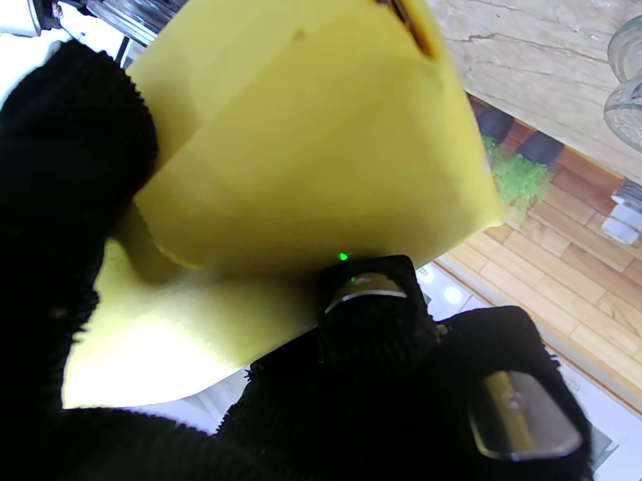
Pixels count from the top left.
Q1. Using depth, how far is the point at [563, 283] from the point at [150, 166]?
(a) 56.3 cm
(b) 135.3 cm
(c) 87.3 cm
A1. a

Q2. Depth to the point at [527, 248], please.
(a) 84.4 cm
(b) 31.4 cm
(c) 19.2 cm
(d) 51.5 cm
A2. d

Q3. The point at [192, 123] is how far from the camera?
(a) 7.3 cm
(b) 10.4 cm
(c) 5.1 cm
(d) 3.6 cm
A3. a

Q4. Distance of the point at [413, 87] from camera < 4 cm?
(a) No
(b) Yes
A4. a

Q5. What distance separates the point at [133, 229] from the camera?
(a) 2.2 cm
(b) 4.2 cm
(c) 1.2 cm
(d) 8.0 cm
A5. d

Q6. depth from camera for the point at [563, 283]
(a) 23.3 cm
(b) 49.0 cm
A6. b

